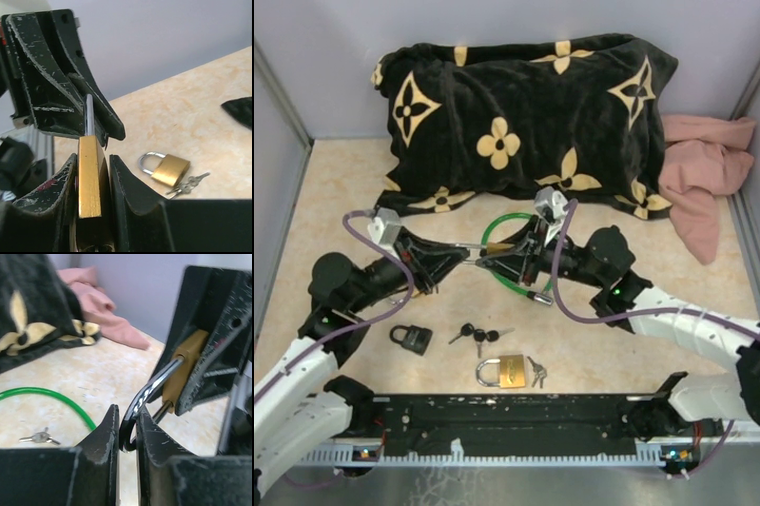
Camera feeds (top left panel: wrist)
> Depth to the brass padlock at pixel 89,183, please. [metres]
0.094 metres
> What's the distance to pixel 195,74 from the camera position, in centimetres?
70.1 centimetres
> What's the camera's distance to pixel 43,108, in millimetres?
192 millimetres
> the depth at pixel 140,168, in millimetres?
482 millimetres
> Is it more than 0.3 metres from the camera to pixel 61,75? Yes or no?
no
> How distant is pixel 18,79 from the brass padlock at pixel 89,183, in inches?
5.4 inches
